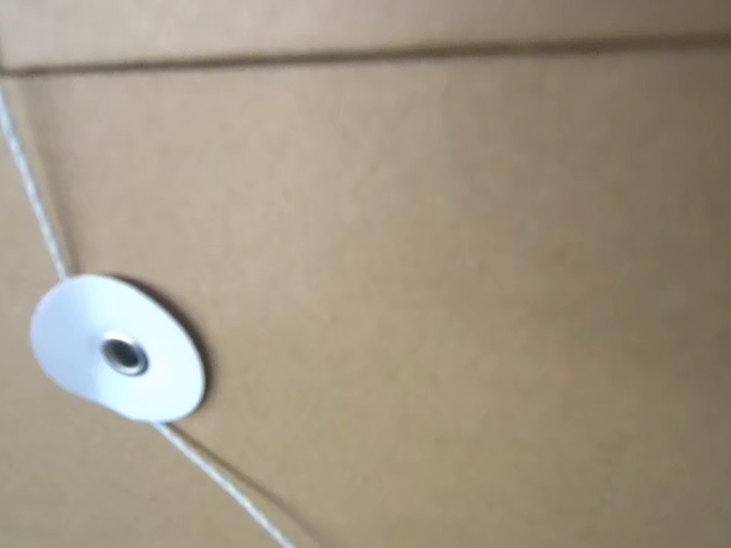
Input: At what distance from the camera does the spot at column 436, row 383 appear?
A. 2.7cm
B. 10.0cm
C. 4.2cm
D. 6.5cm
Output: D
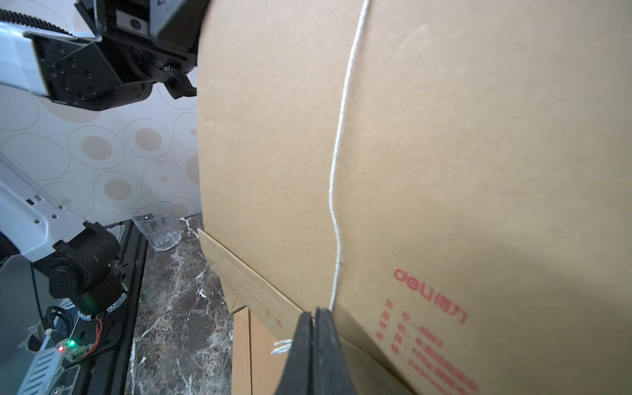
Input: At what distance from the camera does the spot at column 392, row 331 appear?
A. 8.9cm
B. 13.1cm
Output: A
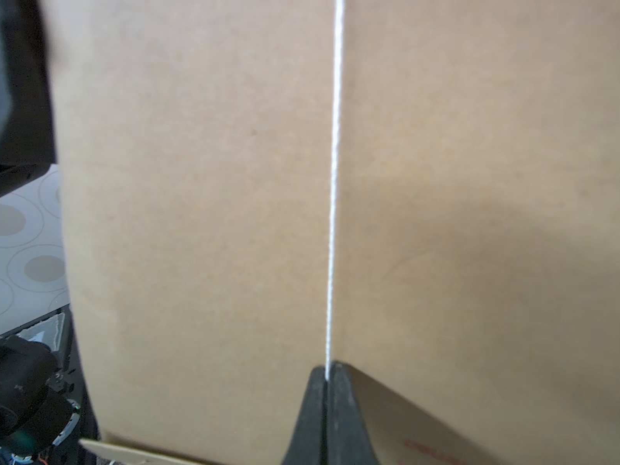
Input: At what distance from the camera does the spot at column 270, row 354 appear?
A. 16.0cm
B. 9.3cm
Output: B
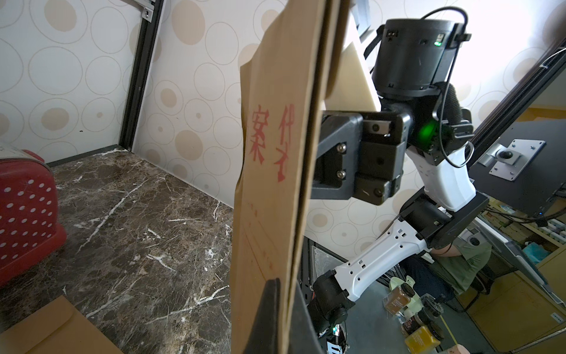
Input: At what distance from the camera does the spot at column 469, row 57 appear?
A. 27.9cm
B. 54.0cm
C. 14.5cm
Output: B
